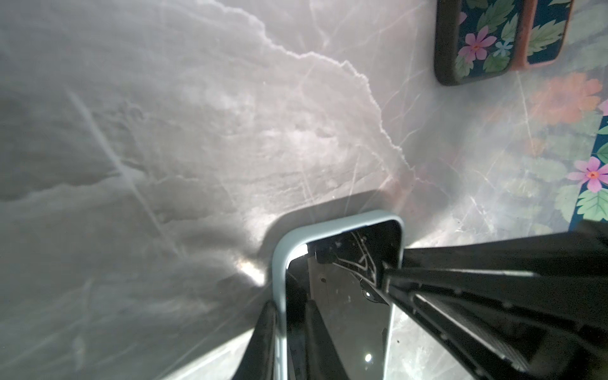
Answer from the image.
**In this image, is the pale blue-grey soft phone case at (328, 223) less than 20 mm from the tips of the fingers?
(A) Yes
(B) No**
(B)

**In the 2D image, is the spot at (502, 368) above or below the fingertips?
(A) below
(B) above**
(A)

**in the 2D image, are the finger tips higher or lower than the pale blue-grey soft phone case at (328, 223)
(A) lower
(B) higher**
(A)

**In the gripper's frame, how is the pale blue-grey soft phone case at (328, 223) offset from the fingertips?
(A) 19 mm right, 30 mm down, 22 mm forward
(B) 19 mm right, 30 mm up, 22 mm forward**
(B)

